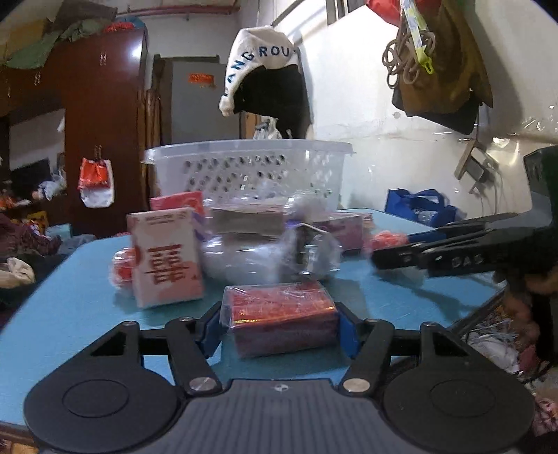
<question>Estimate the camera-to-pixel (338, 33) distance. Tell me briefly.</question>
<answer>Maybe 3 feet.</answer>
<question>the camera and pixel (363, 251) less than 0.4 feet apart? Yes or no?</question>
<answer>no</answer>
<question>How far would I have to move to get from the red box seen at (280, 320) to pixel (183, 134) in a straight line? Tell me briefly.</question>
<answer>Estimated: 9 feet.</answer>
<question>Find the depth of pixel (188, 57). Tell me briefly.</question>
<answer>It's roughly 7 feet from the lens.</answer>
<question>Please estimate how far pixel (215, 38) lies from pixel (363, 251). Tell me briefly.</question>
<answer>Roughly 11 feet in a straight line.</answer>
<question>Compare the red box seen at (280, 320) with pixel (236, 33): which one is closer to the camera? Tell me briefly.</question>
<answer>The red box seen at (280, 320) sits closer.</answer>
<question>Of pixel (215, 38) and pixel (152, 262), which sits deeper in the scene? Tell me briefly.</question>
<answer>My answer is pixel (215, 38).</answer>
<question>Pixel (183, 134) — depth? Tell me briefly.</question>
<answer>Close to 8 feet.</answer>
